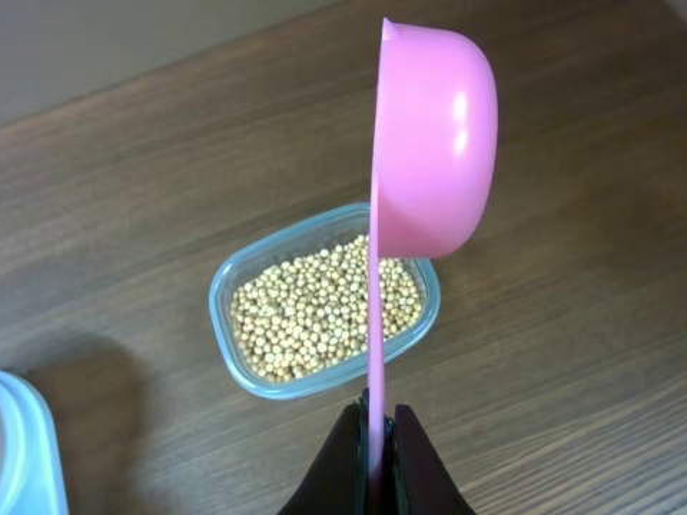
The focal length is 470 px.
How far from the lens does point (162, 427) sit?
15.22 inches

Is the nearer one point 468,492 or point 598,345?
point 468,492

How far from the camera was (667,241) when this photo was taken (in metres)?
0.391

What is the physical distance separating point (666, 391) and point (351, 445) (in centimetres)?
38.2

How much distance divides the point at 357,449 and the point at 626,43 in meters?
0.572

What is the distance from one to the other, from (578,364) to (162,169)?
430 millimetres

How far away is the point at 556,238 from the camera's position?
0.405 m

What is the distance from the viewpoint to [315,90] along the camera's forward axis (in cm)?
50.0

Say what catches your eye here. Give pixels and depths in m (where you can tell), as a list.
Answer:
- beans [327, 309]: 0.350 m
- pink scoop [430, 136]: 0.105 m
- clear tub [221, 318]

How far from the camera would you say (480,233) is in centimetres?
41.5

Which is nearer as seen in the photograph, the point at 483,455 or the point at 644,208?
the point at 483,455

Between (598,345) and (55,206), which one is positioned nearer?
(598,345)

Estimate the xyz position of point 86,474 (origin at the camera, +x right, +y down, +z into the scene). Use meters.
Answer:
(-0.202, 0.171, 0.380)

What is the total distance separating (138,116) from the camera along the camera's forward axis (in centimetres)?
51.3

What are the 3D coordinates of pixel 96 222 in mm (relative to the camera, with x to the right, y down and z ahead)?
(-238, -34, 468)

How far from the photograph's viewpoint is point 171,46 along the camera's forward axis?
522 mm

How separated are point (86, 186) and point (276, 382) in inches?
12.15

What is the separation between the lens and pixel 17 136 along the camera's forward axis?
1.712 ft
